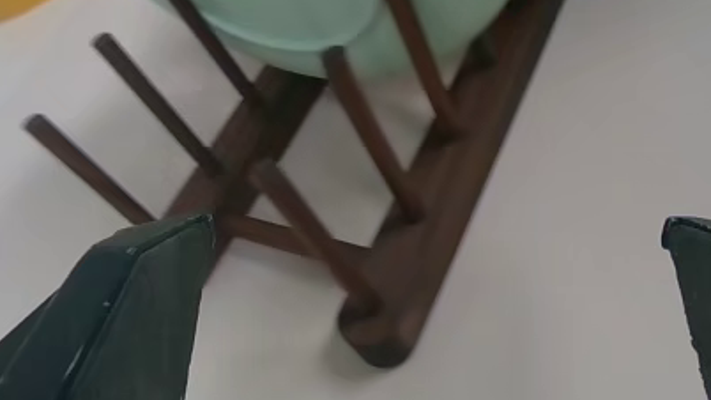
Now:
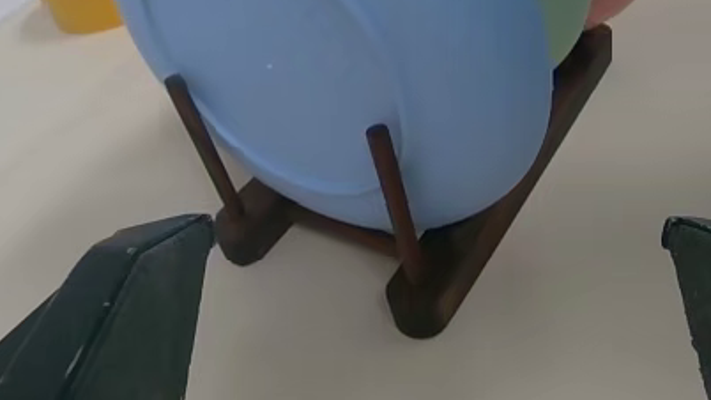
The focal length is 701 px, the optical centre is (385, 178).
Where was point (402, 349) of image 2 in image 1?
[364, 384]
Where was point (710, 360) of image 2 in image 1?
on the gripper
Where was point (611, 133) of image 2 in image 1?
[586, 68]
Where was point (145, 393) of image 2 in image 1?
on the gripper
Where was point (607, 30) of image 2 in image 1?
out of view
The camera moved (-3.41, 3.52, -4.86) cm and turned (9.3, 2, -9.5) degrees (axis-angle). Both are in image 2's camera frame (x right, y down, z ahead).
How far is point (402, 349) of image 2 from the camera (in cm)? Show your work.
Match in image 1: (364, 384)
Lens distortion: small
With the camera's turn undone = (364, 384) rotated by (-9.3, -2, 9.5) degrees = (292, 506)
Parallax in y = 506 - 349 = 157 px
Pixels from centre = 506 - 178 = 328 px
Depth = (focal length * move down - pixels from centre * move ahead) / parallax = (701 * 3.52 - 328 * (-4.86)) / 157 = (2467.52 - (-1594.08)) / 157 = 4061.6 / 157 = 25.9 cm
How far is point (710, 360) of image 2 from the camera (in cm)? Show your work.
Match in image 1: it moves with the camera, so can't triangulate
Depth by eye ≈ 9.2 cm
